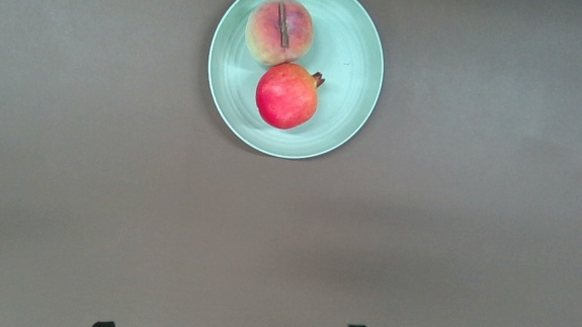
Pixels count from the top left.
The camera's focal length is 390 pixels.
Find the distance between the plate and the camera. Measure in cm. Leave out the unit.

52.0

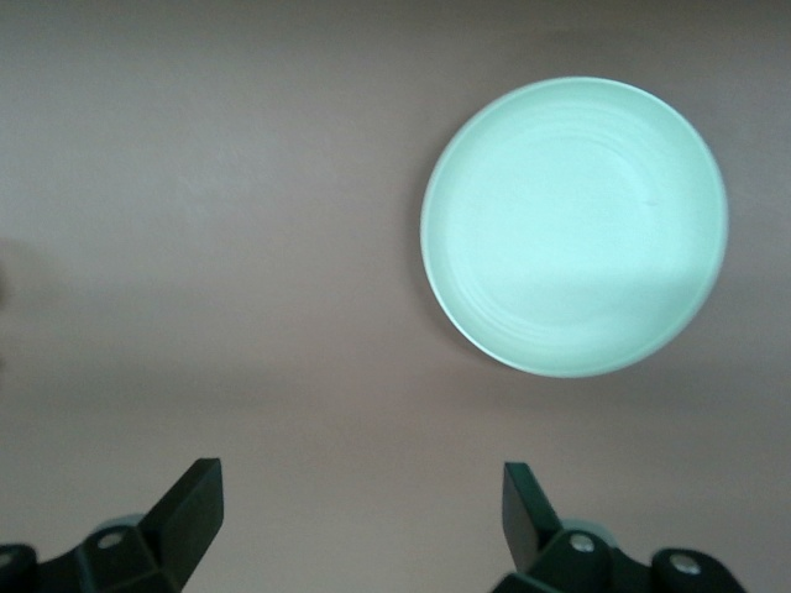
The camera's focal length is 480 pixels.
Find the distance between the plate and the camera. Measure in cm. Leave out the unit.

38.1

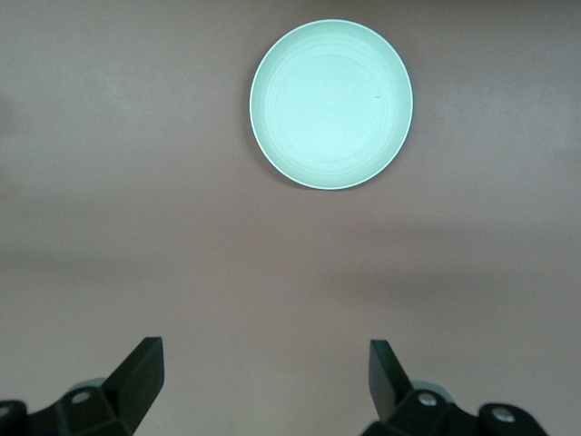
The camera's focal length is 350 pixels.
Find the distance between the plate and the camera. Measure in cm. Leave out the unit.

50.1

